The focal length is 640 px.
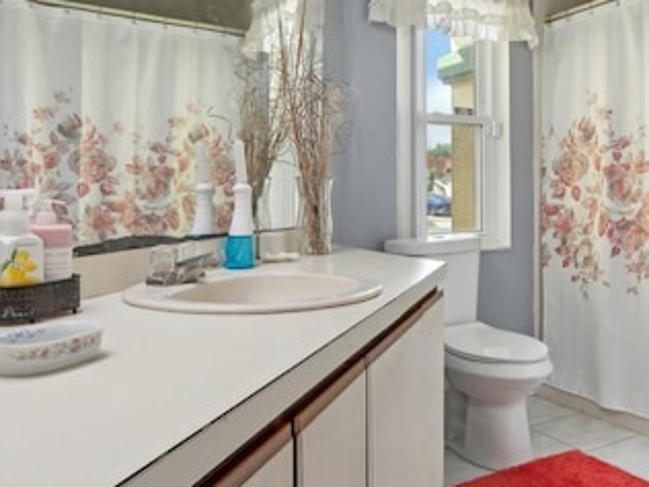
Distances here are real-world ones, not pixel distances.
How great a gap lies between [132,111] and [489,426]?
64.2 inches

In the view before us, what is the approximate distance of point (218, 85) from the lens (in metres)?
1.73

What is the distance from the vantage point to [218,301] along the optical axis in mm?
1472

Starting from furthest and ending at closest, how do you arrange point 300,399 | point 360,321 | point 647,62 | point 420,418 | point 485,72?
point 485,72 → point 647,62 → point 420,418 → point 360,321 → point 300,399

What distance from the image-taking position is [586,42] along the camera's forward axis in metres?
2.62

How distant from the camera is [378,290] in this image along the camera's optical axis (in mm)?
1240

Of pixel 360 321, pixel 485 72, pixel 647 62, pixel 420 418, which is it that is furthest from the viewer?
pixel 485 72

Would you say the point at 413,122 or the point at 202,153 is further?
the point at 413,122

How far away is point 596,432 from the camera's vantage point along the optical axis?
8.47ft

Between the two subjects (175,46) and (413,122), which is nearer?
(175,46)

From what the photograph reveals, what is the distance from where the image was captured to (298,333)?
0.94m

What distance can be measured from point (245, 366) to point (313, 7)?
5.48 ft

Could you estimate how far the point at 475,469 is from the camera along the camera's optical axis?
2.33m

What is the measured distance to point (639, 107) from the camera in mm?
2396

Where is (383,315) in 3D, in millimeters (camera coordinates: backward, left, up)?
(-1153, -109, -125)

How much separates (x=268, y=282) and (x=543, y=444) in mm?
1523

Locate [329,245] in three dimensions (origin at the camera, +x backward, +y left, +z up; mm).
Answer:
(-2103, -27, -2)

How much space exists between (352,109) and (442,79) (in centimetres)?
54

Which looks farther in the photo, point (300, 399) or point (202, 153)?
point (202, 153)

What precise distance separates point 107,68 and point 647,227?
6.60ft

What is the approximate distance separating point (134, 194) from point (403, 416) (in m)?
0.74

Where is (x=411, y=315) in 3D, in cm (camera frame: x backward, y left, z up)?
(-143, -20, -16)

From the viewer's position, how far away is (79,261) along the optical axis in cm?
132
